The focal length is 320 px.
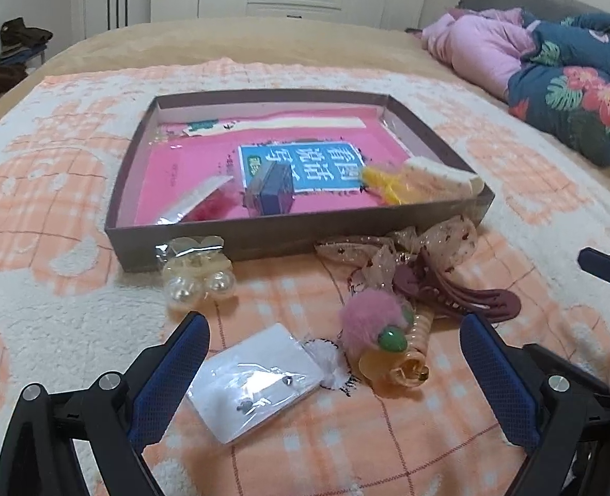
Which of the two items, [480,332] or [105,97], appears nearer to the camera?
[480,332]

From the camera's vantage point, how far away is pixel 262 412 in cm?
13.3

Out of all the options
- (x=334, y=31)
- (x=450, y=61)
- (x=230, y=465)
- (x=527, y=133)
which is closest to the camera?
(x=230, y=465)

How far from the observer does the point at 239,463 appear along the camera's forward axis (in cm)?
11.9

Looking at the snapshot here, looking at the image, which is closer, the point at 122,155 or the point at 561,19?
the point at 122,155

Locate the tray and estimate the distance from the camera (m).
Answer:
(240, 242), 0.197 m

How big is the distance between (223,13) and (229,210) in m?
2.58

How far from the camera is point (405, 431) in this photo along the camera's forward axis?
0.14 m

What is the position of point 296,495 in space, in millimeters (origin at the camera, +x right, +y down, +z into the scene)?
(-7, 111, 111)

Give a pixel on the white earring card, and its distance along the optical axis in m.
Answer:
(256, 381), 0.142 m

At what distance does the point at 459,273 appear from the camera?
0.723 ft

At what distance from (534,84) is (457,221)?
662 millimetres

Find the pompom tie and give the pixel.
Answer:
(375, 319)

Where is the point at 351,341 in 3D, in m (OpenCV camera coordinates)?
(0.022, 0.046, 0.150)

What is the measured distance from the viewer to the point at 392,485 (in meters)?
0.11

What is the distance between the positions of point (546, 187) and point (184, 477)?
48.7 cm

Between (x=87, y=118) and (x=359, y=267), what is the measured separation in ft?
1.34

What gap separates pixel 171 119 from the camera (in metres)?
0.33

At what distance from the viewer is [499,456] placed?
0.390ft

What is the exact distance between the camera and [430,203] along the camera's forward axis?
21.7cm
